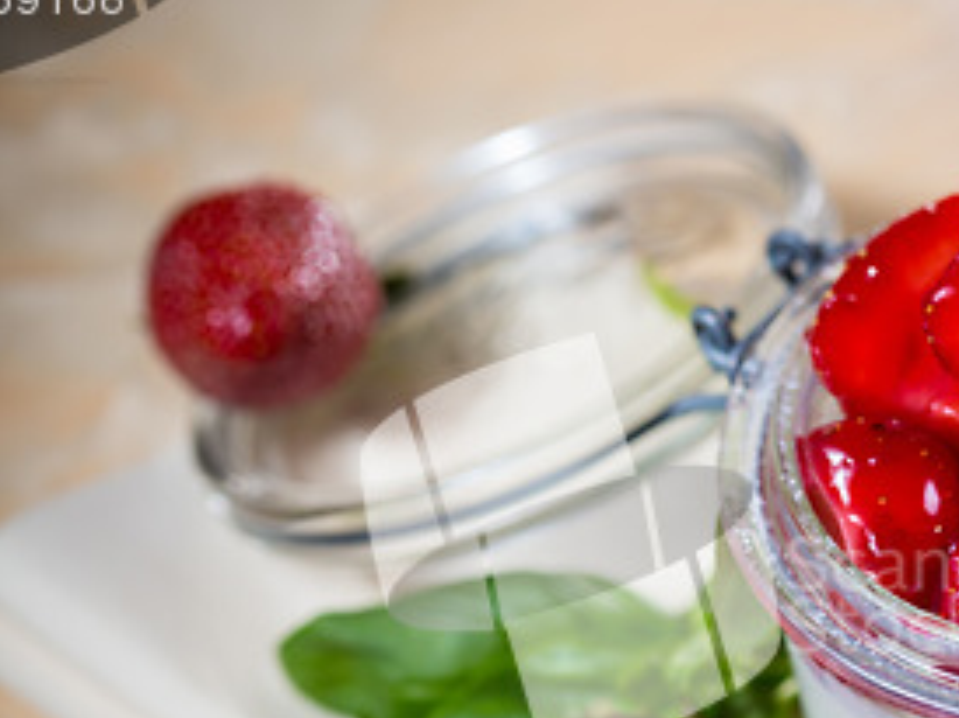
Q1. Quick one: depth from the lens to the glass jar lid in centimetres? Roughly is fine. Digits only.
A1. 54

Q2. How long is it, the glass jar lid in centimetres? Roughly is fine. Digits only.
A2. 11

